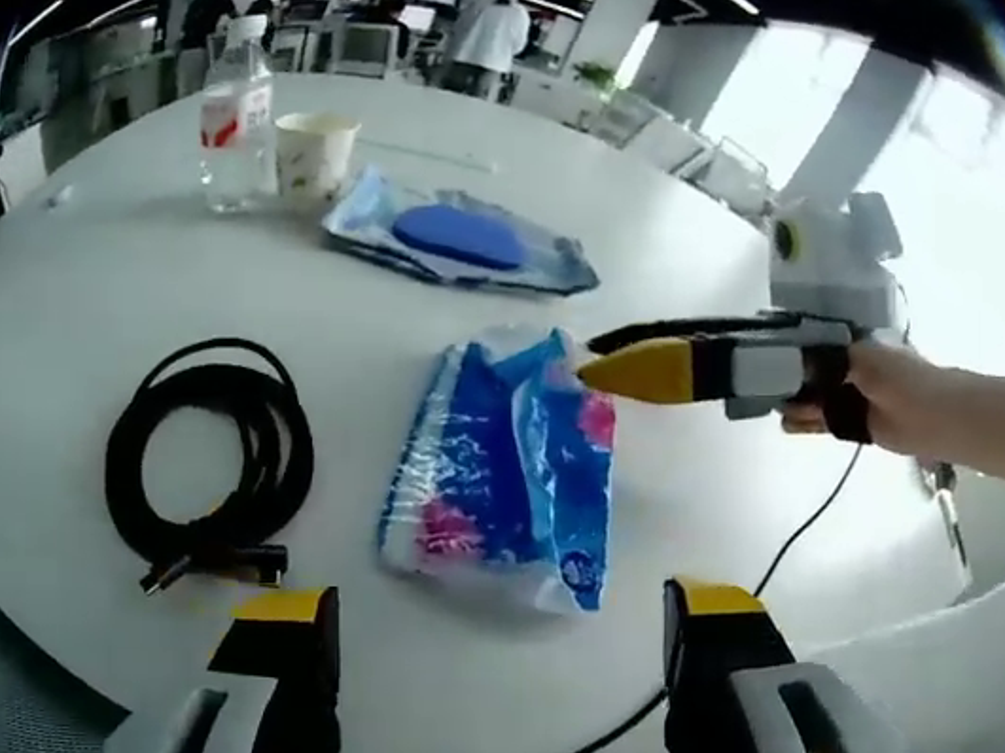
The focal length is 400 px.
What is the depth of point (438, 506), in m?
0.171
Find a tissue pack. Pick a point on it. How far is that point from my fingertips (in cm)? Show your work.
Where the fingertips would meet: at (481, 572), depth ≈ 12.4 cm
Tissue pack: at (508, 472), depth ≈ 17.6 cm
Forward = object depth - fingertip depth = 17.6 - 12.4 = 5.2 cm
Right of the fingertips ≈ 1.1 cm
Down from the fingertips ≈ -2.6 cm
Distance = sqrt(forward^2 + right^2 + down^2) = sqrt(5.2^2 + 1.1^2 + (-2.6)^2) = 5.9 cm
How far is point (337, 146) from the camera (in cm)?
23.2
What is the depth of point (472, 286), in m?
0.281
